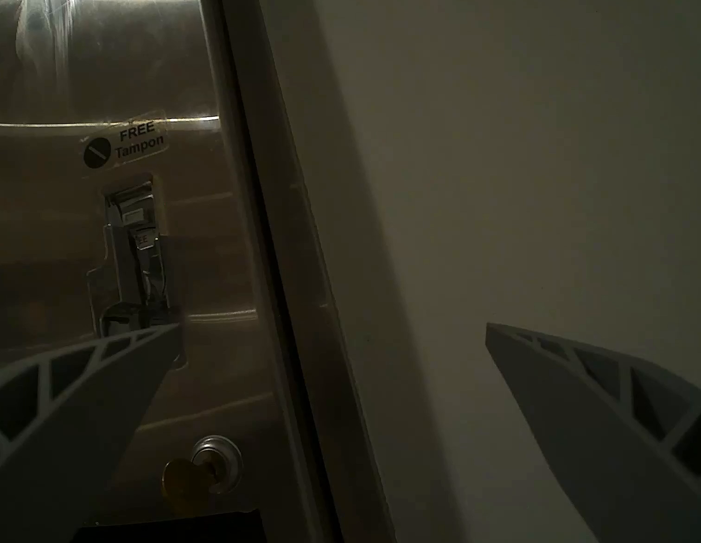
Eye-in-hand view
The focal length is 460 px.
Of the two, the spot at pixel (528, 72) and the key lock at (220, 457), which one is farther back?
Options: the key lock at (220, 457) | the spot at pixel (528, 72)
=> the spot at pixel (528, 72)
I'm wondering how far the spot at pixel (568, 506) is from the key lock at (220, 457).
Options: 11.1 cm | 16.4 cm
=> 16.4 cm
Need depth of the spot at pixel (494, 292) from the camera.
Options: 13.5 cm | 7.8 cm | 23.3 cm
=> 23.3 cm
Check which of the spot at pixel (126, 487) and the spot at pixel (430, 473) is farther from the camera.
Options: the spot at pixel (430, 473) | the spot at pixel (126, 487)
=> the spot at pixel (430, 473)
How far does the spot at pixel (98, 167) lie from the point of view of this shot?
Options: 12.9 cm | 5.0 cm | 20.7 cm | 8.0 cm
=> 20.7 cm
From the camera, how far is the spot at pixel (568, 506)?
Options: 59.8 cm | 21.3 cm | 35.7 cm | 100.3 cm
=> 21.3 cm
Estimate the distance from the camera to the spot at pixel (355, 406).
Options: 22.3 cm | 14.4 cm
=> 22.3 cm
